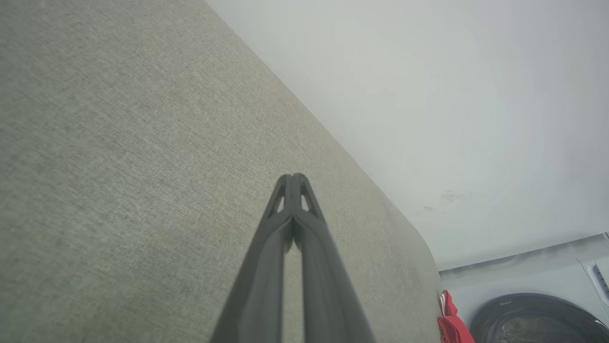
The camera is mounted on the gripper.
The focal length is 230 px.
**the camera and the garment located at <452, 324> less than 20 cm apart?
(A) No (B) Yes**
A

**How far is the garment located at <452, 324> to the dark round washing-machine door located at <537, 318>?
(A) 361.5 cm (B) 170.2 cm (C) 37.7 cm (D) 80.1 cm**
D

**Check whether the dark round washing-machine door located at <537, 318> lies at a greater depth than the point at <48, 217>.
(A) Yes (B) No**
A

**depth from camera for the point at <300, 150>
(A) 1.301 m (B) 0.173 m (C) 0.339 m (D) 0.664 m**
C

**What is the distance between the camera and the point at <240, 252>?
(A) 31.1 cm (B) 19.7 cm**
B

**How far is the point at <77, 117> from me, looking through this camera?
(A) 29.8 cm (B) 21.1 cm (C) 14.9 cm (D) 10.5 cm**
C

